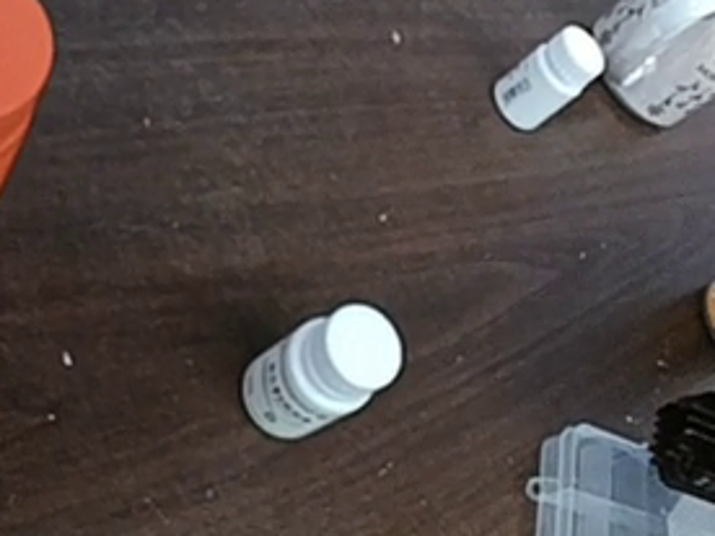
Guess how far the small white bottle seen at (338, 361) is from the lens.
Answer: That's 0.267 m.
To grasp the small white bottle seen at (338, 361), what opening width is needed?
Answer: Close to 0.033 m.
